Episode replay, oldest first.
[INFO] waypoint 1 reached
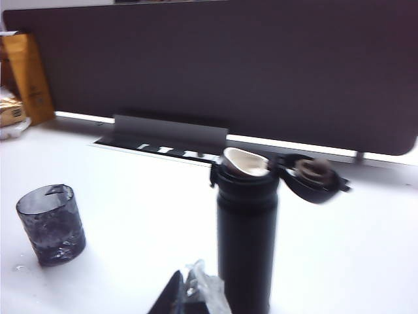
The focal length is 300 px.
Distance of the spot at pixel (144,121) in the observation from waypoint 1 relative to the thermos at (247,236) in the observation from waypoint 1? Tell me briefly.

The distance is about 62.4 cm.

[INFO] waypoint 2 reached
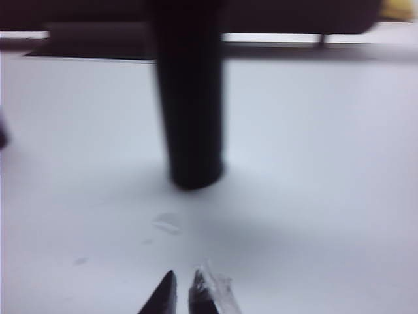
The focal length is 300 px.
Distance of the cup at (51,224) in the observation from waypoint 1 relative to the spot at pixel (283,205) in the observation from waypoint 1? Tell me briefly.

Around 38.0 cm, point to point.

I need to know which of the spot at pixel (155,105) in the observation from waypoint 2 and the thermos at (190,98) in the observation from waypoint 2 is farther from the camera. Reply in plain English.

Probably the spot at pixel (155,105) in the observation from waypoint 2.

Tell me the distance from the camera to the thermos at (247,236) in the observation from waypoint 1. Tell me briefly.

I'd estimate 28.1 cm.

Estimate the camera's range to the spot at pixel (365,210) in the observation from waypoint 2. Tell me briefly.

26.6 cm, roughly.

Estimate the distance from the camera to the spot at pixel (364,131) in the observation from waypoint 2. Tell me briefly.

Depth: 36.6 cm.

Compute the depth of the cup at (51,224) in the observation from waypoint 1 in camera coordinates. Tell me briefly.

It's 41.5 cm away.

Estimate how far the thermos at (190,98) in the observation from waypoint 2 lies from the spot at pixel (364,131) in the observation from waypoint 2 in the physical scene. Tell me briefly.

23.8 cm or so.

